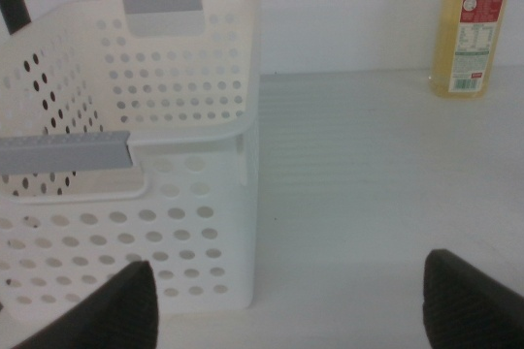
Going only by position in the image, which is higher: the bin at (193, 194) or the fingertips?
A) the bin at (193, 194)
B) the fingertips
A)
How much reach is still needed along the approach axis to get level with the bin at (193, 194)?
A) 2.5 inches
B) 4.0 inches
B)
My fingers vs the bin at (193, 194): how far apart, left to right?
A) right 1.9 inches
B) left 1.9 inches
B)
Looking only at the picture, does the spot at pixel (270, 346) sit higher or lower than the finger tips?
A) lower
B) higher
A)
